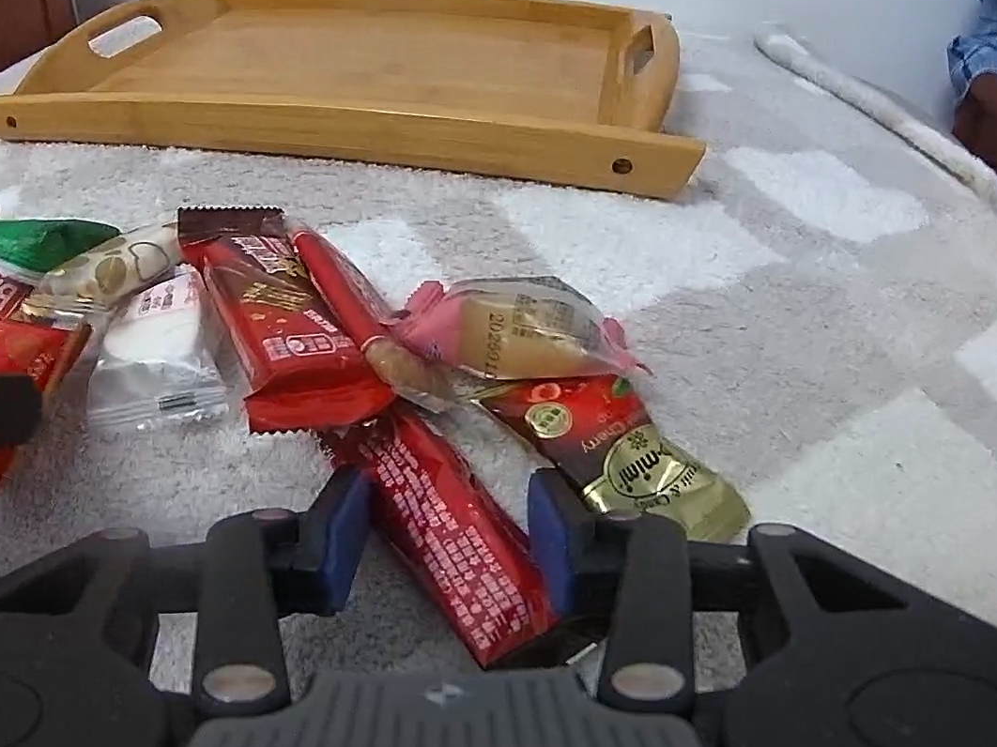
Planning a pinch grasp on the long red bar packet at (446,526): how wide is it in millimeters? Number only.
25
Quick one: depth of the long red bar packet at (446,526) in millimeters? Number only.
151
